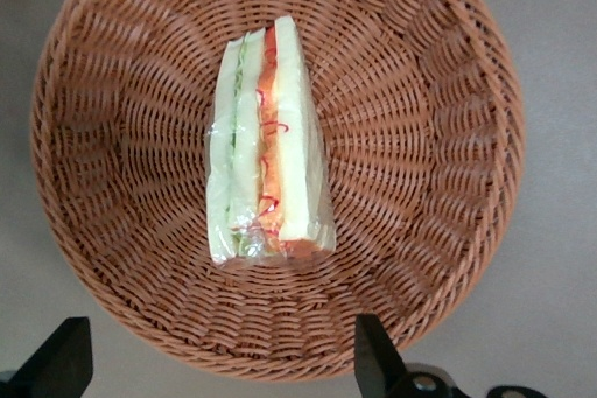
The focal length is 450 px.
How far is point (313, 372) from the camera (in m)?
0.282
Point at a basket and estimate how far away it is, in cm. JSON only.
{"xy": [116, 62], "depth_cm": 29.6}
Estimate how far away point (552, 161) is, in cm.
29.9
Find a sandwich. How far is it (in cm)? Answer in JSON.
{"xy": [265, 155], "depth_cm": 21.7}
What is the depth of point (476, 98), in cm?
25.5
